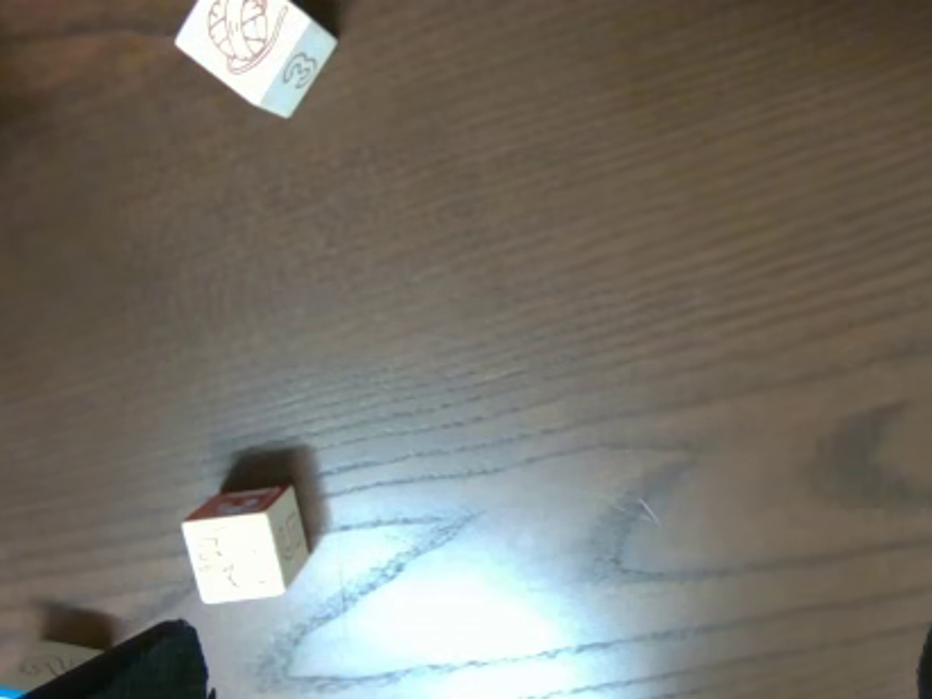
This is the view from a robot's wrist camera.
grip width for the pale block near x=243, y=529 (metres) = 0.04
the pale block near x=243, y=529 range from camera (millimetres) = 244
